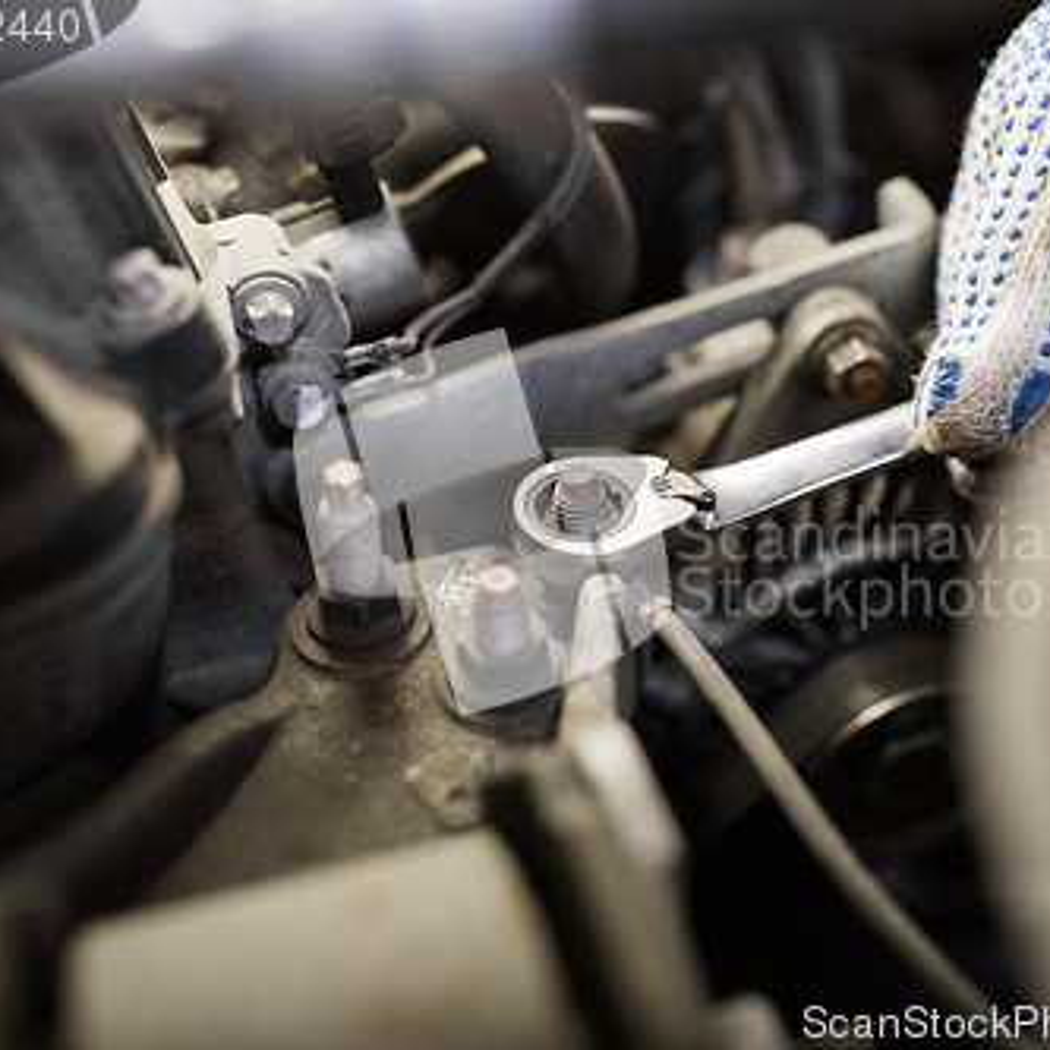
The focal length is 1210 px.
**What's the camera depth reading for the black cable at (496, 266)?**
about 29.5cm

